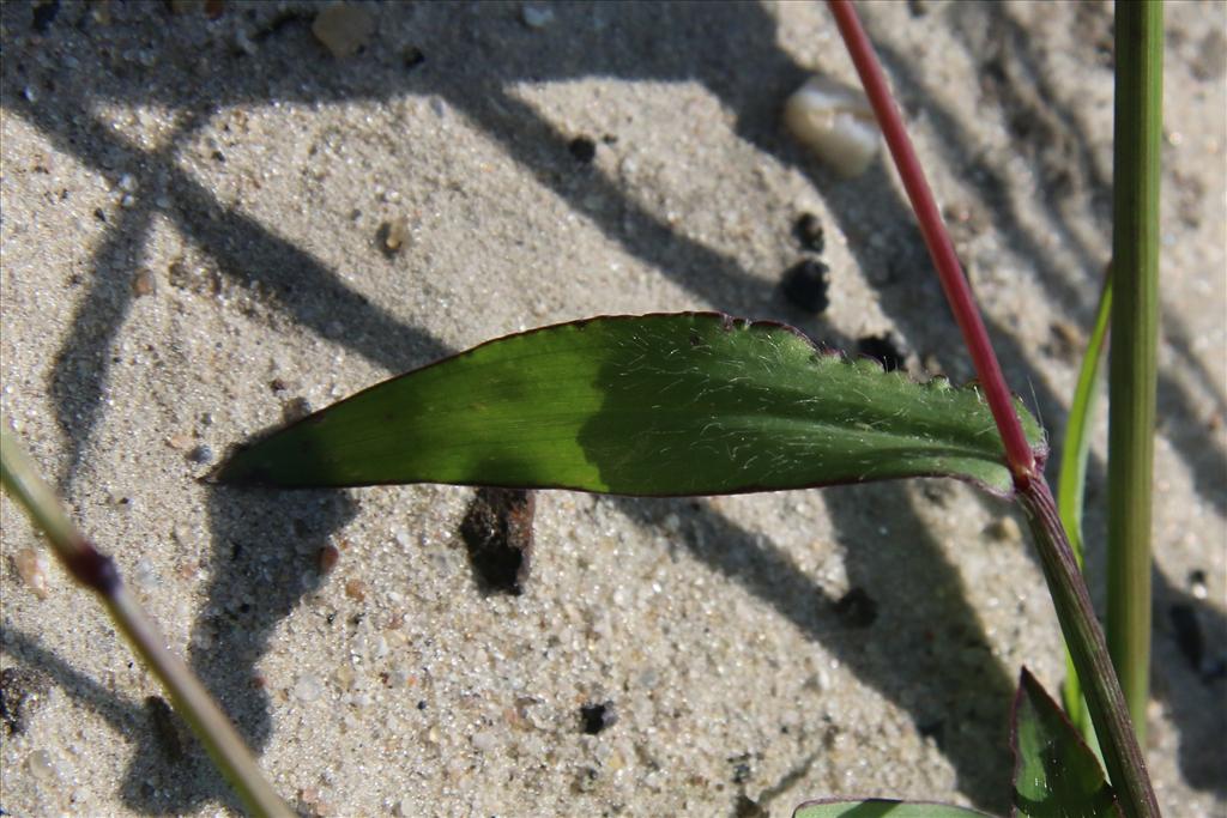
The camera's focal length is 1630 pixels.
**What distance is there between the green leaf at x=640, y=417 and the white shell at x=833, y=123?
A) 29 mm B) 18 mm**
A)

**I need the width of the green leaf at x=640, y=417.**
7 mm

**How long is the green leaf at x=640, y=417 physically?
A) 71 mm B) 34 mm**
B)

**Pick the nearer of the green leaf at x=640, y=417 and the white shell at x=833, y=123.
A) the white shell B) the green leaf**
B)

